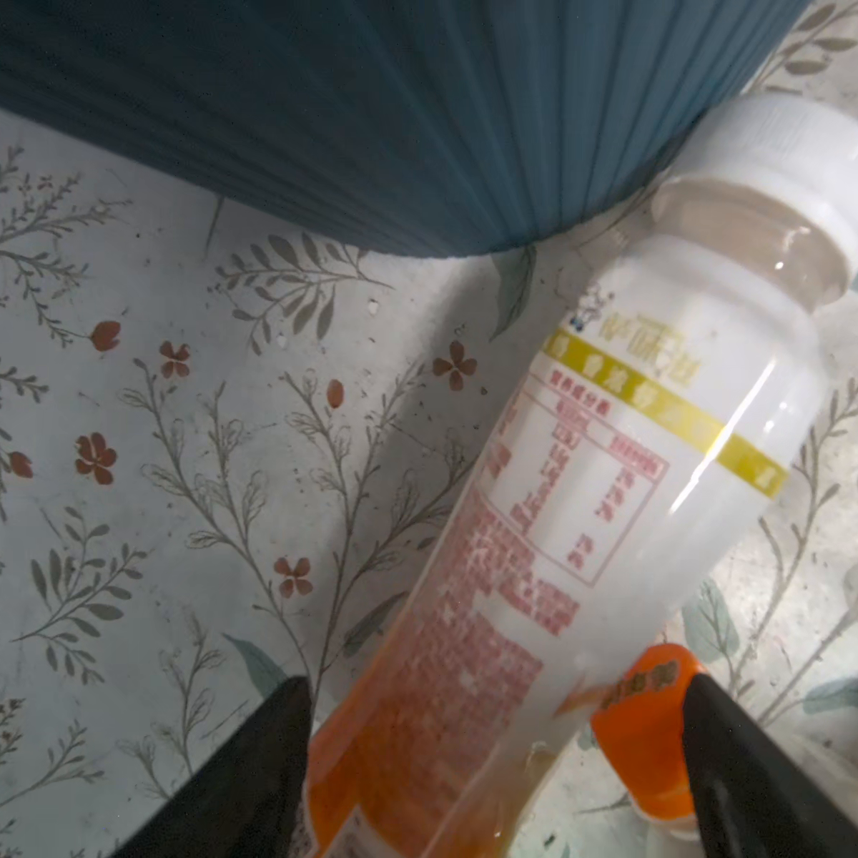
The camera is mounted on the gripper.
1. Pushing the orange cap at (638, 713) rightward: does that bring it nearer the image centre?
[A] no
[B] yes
[A]
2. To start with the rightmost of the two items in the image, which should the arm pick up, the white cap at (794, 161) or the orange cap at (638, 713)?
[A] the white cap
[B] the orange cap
[A]
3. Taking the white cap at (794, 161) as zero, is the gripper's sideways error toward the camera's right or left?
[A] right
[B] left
[B]
